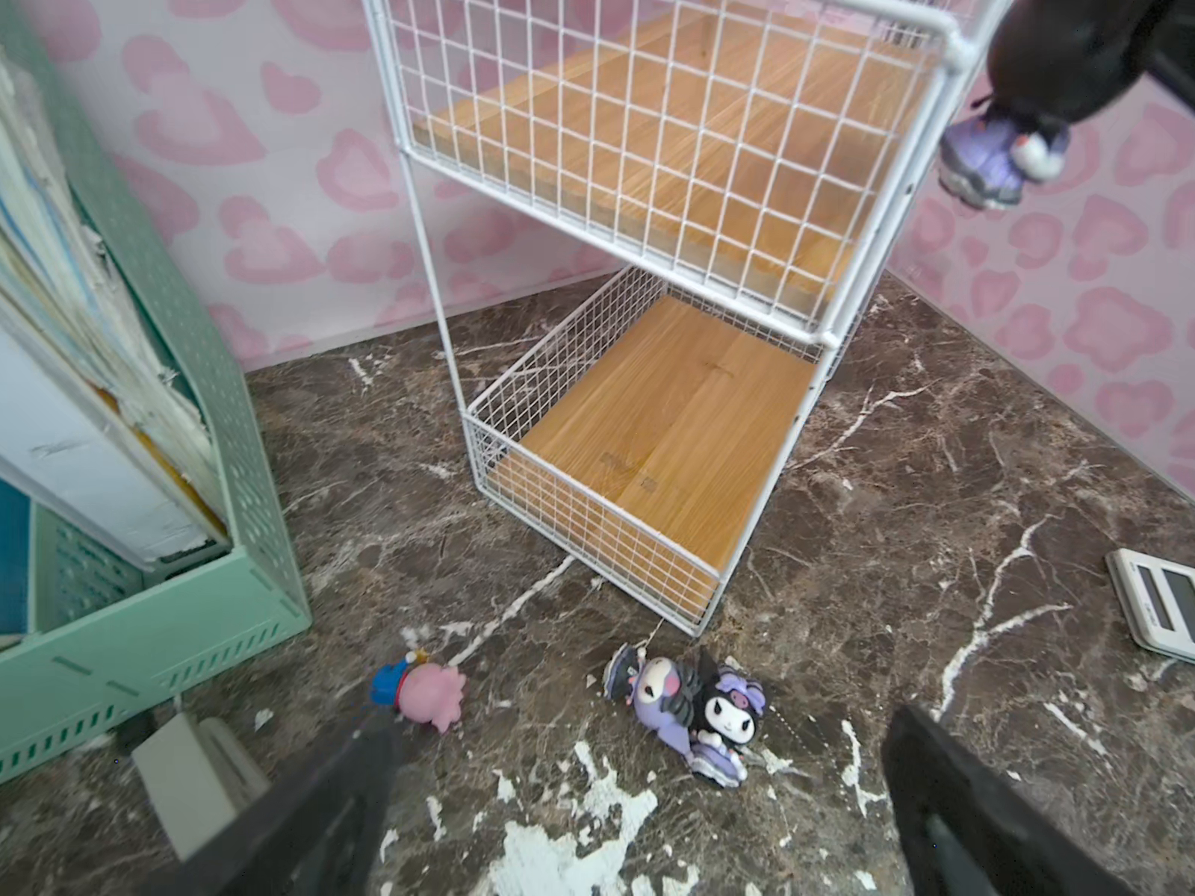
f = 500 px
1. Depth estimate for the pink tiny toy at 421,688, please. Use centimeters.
About 28.6 centimeters.
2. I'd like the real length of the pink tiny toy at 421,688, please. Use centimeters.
Roughly 5.0 centimeters at its longest.
